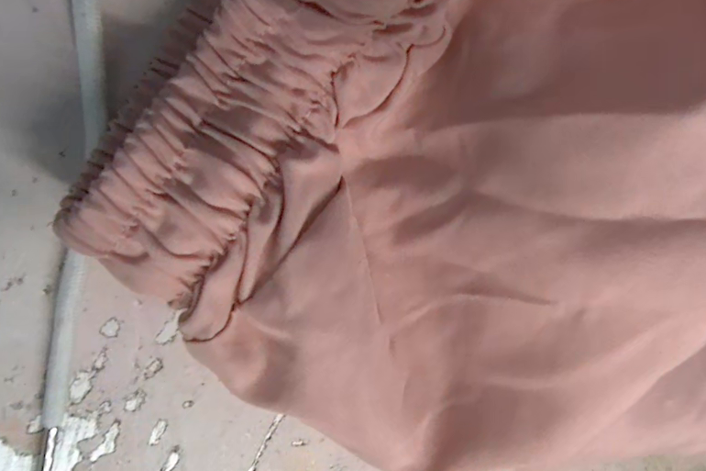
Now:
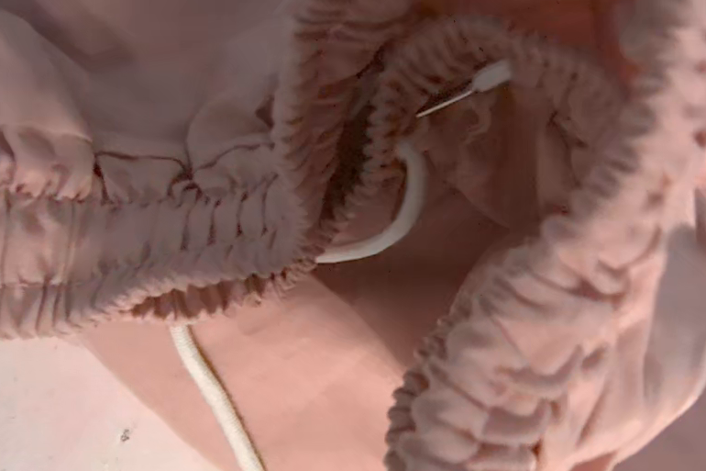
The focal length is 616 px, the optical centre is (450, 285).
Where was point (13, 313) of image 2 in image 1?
out of view
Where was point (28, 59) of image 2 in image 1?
out of view
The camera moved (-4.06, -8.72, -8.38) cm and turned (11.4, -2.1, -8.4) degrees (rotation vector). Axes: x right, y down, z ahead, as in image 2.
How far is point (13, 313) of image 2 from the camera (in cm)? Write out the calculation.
In image 1: out of view, so can't triangulate
Depth by eye ≈ 13.8 cm
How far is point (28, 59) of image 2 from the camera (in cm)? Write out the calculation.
In image 1: out of view, so can't triangulate
Depth by eye ≈ 13.4 cm
